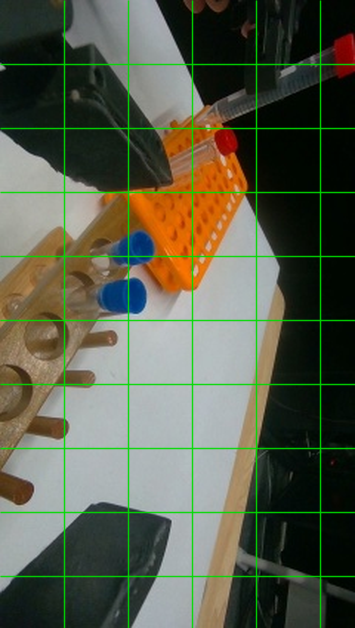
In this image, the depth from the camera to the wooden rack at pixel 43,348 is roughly 15.9 centimetres.
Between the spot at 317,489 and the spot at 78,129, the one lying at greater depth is the spot at 317,489.
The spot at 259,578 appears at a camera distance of 160.6 centimetres.
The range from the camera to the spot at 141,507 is 29.4 centimetres.
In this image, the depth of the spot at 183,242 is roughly 32.5 centimetres.
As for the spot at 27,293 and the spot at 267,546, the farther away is the spot at 267,546.
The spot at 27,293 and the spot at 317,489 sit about 198.8 centimetres from each other.
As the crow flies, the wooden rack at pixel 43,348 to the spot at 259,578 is 201.3 centimetres.
